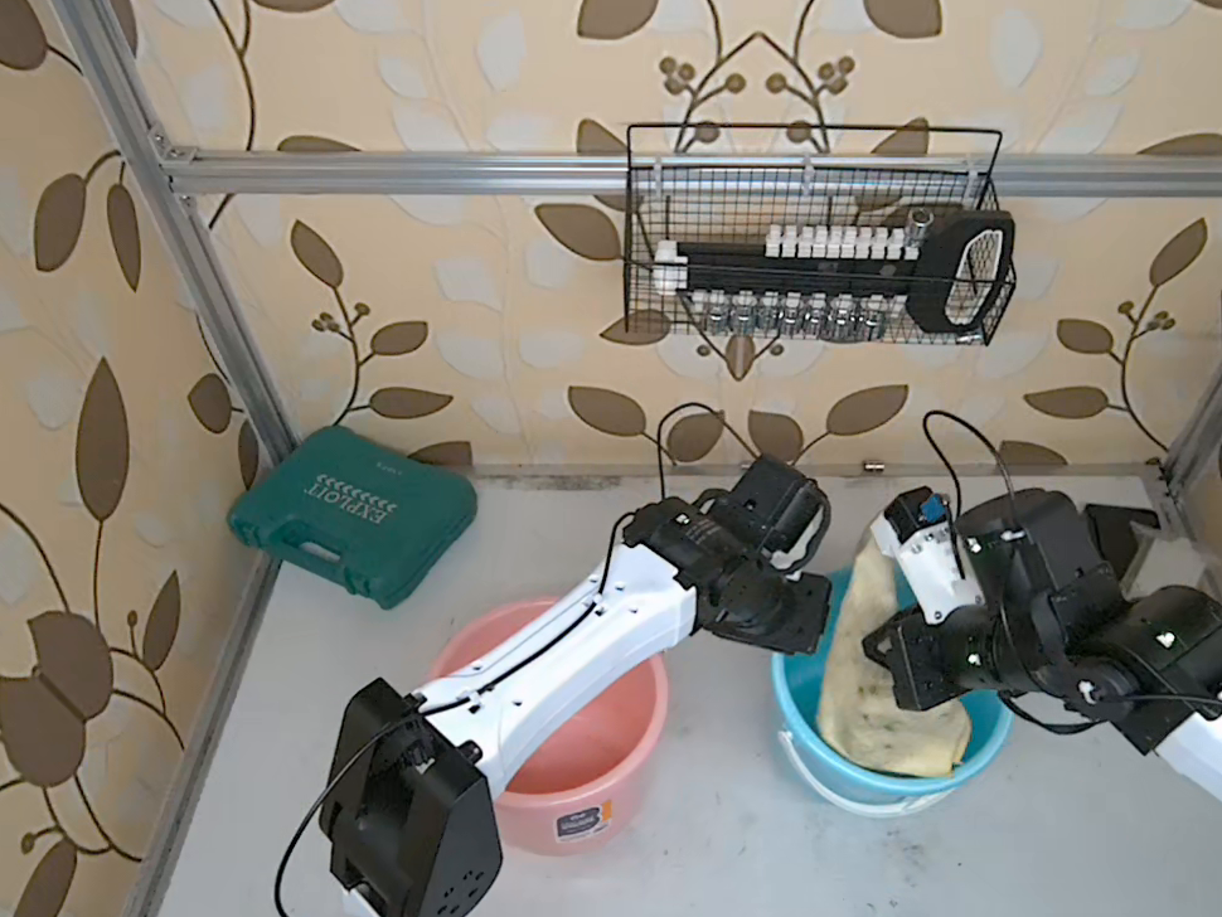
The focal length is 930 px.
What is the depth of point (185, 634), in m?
1.015
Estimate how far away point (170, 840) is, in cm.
94.4
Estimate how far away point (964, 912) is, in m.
0.878
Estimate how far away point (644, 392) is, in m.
1.173
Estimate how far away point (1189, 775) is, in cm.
48.9
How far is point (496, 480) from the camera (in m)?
1.223
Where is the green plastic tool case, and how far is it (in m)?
(377, 515), 1.109 m
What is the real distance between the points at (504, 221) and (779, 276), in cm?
32.8
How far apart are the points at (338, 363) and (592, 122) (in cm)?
43.8
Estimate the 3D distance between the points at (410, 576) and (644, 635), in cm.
59.6
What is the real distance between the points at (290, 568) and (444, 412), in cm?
27.0
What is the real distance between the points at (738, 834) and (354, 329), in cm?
72.8
